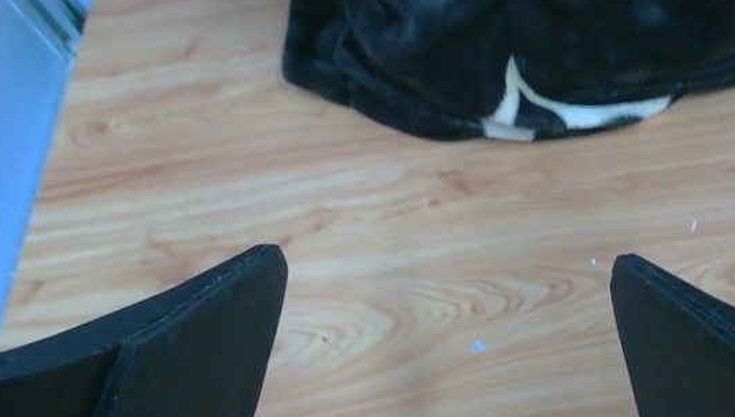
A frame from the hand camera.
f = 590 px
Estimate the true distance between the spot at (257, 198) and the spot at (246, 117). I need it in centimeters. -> 7.0 centimeters
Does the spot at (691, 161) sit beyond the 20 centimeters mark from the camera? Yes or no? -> yes
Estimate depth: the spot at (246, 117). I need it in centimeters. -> 43.4 centimeters
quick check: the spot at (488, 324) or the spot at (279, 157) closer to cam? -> the spot at (488, 324)
